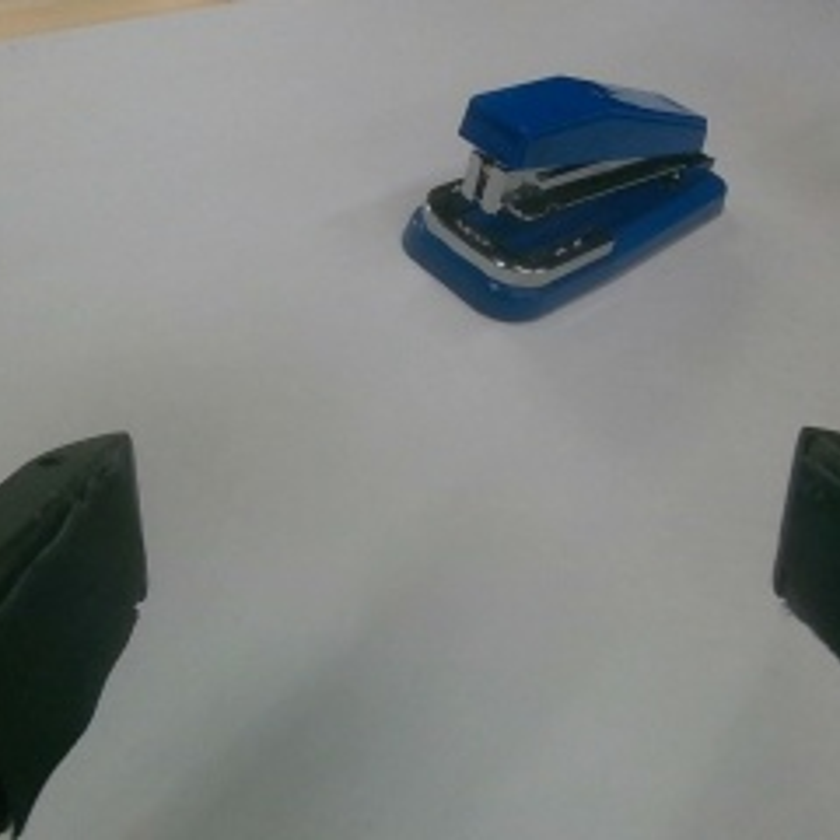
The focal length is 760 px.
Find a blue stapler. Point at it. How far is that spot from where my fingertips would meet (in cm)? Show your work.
Where the fingertips would meet: pixel (450, 470), depth ~ 11.4 cm
Blue stapler: pixel (589, 183), depth ~ 25.3 cm
Ahead = object depth - fingertip depth = 25.3 - 11.4 = 13.9 cm
Right of the fingertips ~ 5.9 cm
Down from the fingertips ~ -8.7 cm
Distance = sqrt(ahead**2 + right**2 + down**2) = sqrt(13.9**2 + 5.9**2 + (-8.7)**2) = 17.4 cm
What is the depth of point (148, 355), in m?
0.209
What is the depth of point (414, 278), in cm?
24.7
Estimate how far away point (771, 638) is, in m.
0.176
